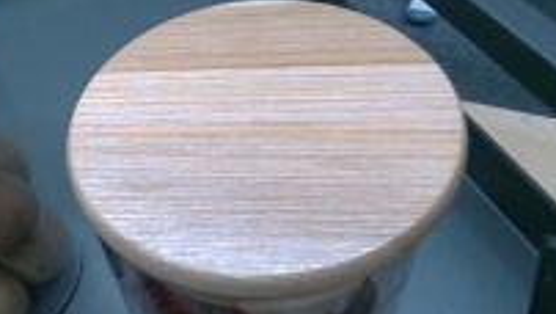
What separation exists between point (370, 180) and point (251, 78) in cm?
3.3

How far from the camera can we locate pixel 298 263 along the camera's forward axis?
0.09 m

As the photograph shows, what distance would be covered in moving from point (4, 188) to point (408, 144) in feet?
0.30

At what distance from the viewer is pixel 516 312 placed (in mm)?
178

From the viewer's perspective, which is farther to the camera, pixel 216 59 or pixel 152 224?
pixel 216 59

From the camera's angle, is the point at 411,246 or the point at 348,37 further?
the point at 348,37

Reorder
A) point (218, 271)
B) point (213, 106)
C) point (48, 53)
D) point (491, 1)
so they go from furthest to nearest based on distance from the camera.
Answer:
point (48, 53)
point (491, 1)
point (213, 106)
point (218, 271)

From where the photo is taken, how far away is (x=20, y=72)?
10.11 inches

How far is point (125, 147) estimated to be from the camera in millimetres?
106

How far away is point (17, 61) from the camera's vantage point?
26.3 centimetres

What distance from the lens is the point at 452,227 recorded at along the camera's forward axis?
19.8 cm

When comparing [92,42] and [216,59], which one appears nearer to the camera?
[216,59]

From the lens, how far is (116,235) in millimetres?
94

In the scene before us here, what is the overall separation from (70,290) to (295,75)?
0.349 ft

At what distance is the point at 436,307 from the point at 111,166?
0.12 m

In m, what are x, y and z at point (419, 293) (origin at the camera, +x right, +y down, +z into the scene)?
(0.042, 0.041, 0.182)

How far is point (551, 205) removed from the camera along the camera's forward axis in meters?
0.18

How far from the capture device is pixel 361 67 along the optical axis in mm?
120

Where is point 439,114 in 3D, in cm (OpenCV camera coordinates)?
(2.8, -0.7, 11.1)

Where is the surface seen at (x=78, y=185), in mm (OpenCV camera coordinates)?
(-34, 5, 100)

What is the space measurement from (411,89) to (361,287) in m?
0.04

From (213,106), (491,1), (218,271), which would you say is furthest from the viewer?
(491,1)

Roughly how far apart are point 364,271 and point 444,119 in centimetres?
3.4
